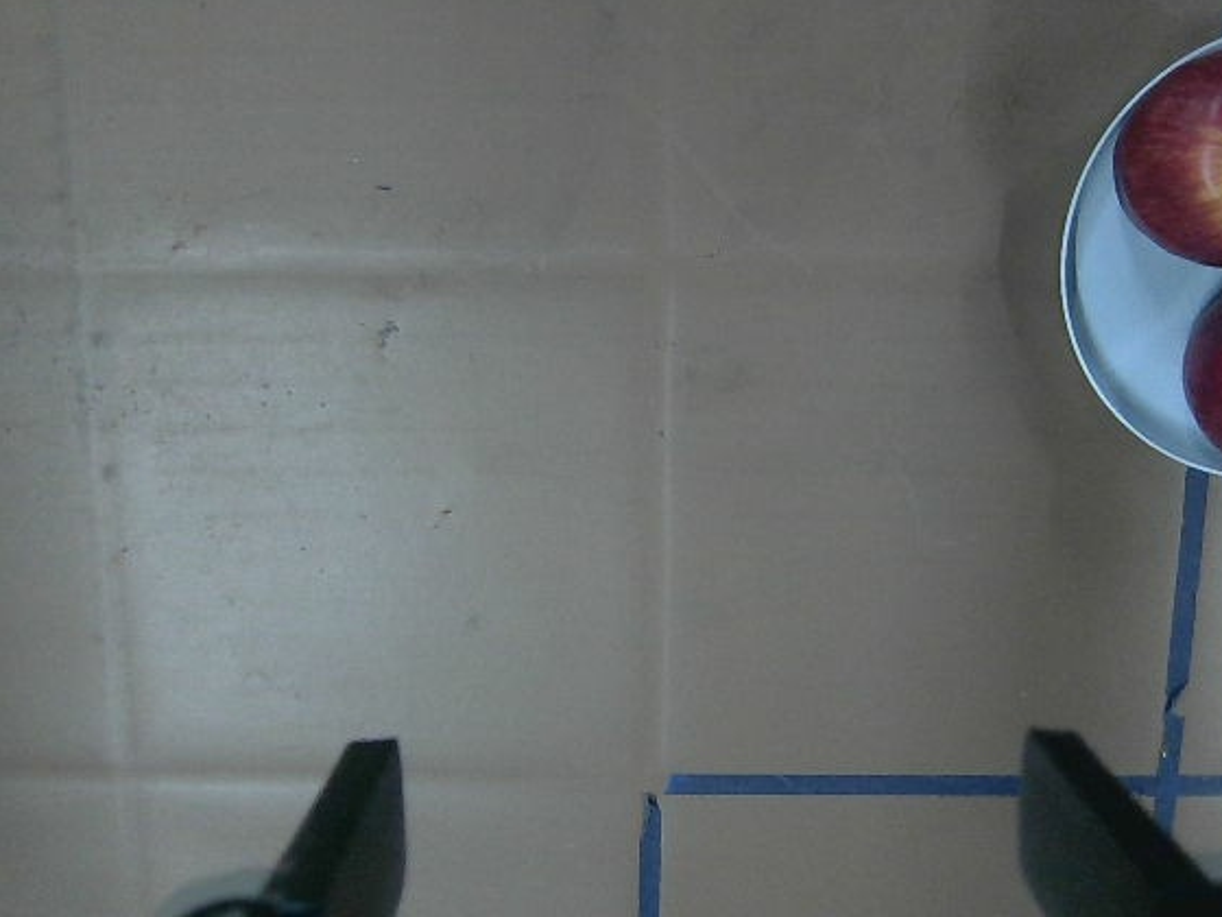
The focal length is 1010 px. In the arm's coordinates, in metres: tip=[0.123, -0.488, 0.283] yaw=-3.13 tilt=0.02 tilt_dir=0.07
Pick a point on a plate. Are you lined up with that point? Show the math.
Plate: at (1133, 295)
Where the gripper would land: (673, 467)
Offset right in the picture ≈ 0.191 m
Offset up in the picture ≈ 0.073 m
Picture right, in the arm's axes = (cos(yaw), sin(yaw)) = (cos(-3.13), sin(-3.13)) = (-1.000, -0.012)
Picture up, in the arm's axes = (-sin(yaw), cos(yaw)) = (0.012, -1.000)
Move = offset right * picture right + offset up * picture up = 0.191 * (-1.000, -0.012) + 0.073 * (0.012, -1.000) = (-0.190, -0.075) m
Goal = tip + move = (0.123, -0.488) + (-0.190, -0.075) = (-0.067, -0.563) m
Distance to move = sqrt((-0.190)^2 + (-0.075)^2) = 0.204 m
Lined up (within 0.02 m)? 0.204 >= 0.02, so no
